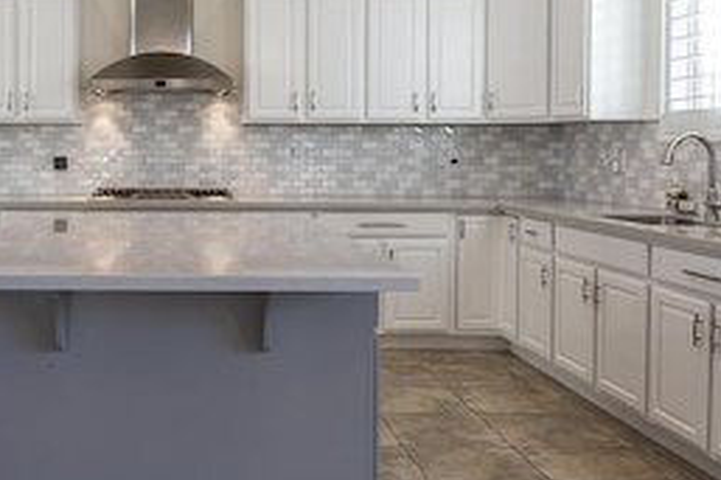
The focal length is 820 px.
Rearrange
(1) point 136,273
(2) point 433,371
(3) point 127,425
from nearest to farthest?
(1) point 136,273, (3) point 127,425, (2) point 433,371

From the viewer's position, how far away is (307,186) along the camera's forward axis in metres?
5.49

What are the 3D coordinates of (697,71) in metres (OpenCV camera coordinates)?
(1.56, -0.84, 4.46)

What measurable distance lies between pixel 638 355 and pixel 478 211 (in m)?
1.55

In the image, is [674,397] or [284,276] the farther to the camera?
[674,397]

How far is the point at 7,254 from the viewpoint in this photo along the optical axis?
2123 millimetres

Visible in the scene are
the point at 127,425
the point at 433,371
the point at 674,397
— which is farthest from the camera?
the point at 433,371

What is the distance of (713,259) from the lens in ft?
11.0

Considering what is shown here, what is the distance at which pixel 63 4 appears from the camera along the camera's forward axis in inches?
184

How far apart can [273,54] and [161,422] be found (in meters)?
3.16

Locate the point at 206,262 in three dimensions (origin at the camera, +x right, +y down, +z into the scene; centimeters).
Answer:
(-41, 6, 215)

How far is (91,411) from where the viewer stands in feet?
7.68

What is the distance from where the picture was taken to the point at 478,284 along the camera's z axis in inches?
207

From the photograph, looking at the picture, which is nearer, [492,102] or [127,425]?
[127,425]

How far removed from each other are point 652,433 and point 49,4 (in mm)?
3845

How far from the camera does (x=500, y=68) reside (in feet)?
17.3

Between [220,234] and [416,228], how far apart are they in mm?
2396

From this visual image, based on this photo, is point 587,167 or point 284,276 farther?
point 587,167

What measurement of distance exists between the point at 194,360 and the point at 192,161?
3093 mm

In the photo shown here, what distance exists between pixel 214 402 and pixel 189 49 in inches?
124

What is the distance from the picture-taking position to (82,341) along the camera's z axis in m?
2.31

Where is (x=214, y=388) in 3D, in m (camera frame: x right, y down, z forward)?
(-0.44, 0.43, 2.42)

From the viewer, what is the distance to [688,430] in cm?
355
